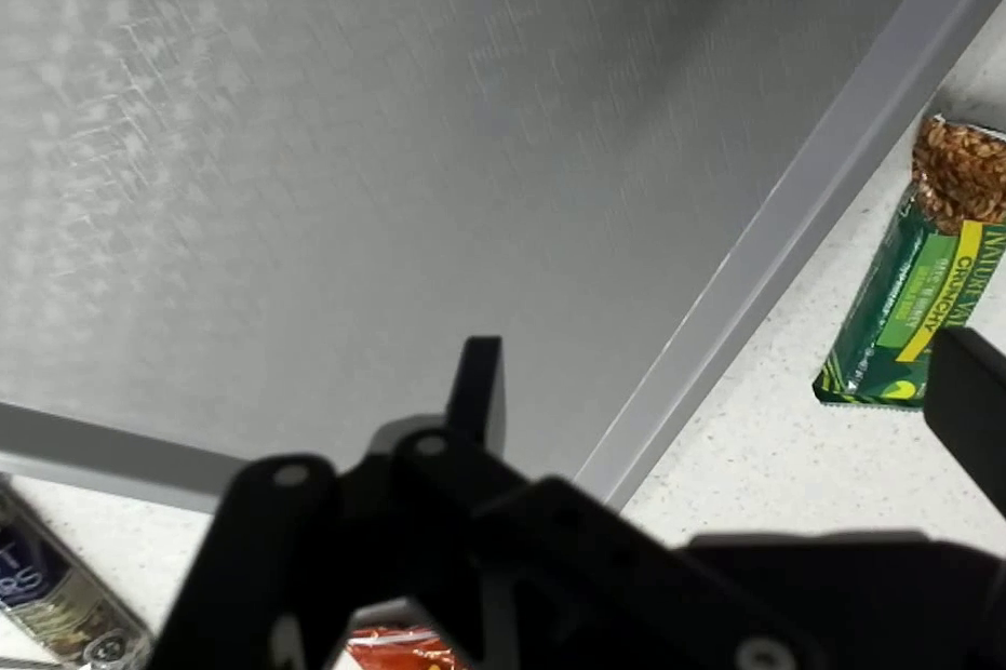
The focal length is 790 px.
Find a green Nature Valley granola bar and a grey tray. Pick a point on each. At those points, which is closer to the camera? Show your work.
Green Nature Valley granola bar: at (966, 198), depth: about 28.4 cm
Grey tray: at (304, 133), depth: about 25.8 cm
Comparison: 25.8 < 28.4
Closer: grey tray
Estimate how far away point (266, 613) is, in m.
0.081
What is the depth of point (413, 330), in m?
0.307
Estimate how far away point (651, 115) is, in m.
0.270
